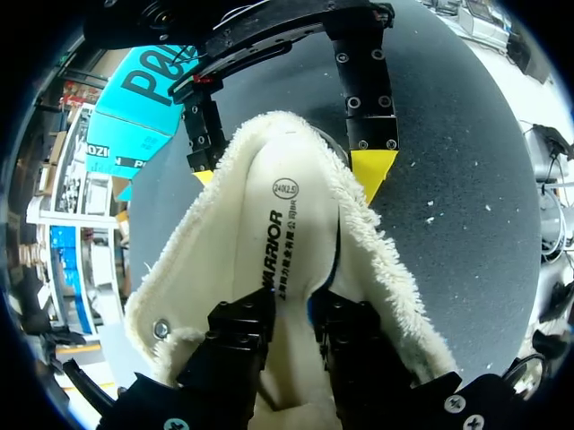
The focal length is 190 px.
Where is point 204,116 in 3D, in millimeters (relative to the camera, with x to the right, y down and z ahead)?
(-49, -59, 88)

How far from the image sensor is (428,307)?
3.28 inches

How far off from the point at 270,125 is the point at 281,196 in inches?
1.62

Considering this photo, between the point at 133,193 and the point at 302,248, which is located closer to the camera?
the point at 302,248

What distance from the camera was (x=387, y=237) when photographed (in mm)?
100

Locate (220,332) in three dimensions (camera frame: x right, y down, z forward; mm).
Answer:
(-30, 48, 66)

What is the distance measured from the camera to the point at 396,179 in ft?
0.325

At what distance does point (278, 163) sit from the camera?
10.6cm

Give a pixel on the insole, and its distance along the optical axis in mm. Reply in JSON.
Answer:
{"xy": [269, 206], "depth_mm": 108}

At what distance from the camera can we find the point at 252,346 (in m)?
0.061

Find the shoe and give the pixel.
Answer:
(386, 260)

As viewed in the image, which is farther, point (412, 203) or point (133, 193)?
point (133, 193)

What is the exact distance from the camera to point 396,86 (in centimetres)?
9.8

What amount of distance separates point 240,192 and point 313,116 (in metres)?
0.081

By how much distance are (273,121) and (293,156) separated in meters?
0.023

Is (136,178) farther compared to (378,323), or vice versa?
(136,178)

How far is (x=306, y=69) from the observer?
135 millimetres

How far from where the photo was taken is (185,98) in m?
0.084

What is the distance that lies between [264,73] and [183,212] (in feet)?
0.608
